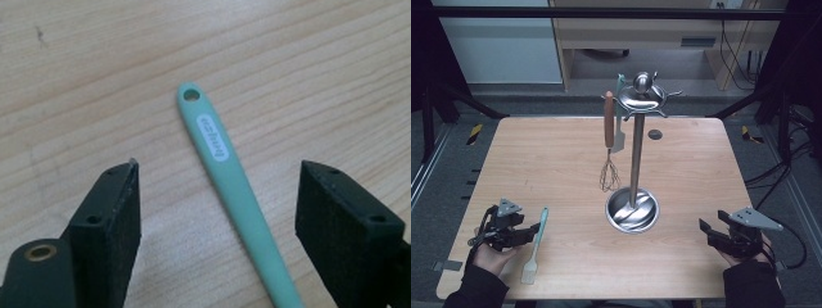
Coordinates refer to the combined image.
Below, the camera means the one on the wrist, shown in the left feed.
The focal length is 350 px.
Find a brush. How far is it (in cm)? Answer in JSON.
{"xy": [234, 187], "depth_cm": 14.2}
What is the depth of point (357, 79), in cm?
17.4
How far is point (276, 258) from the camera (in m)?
0.132
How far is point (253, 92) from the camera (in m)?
0.169
